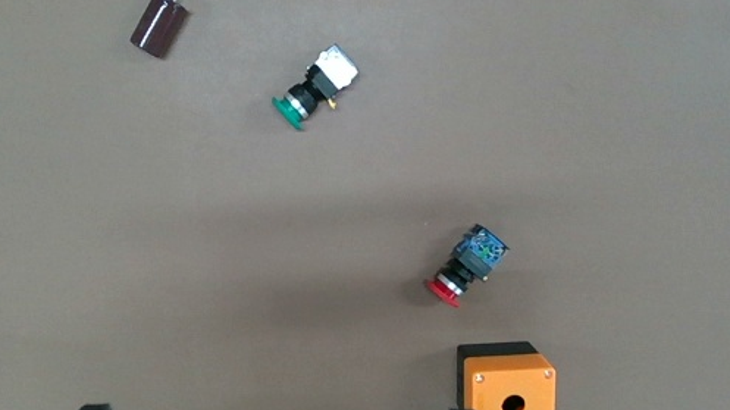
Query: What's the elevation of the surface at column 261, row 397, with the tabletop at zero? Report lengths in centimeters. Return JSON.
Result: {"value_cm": 0.0}
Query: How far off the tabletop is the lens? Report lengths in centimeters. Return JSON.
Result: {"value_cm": 54.5}
